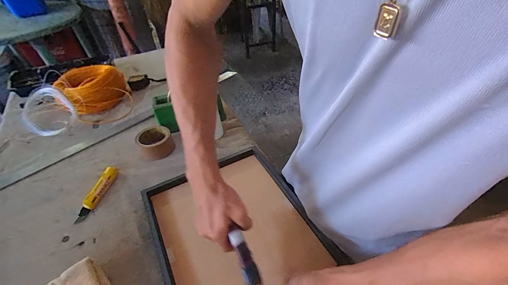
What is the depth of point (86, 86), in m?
0.848
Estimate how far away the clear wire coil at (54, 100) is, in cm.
82.8
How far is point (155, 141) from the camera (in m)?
0.681
